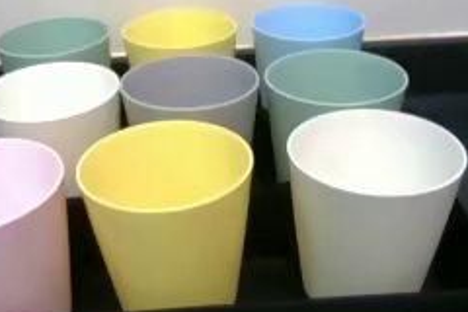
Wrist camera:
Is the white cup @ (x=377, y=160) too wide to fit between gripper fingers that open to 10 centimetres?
no
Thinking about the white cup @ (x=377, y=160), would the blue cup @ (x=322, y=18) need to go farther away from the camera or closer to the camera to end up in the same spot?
closer
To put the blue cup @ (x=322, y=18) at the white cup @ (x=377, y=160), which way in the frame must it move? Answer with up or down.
down
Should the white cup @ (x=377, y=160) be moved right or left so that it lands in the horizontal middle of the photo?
left
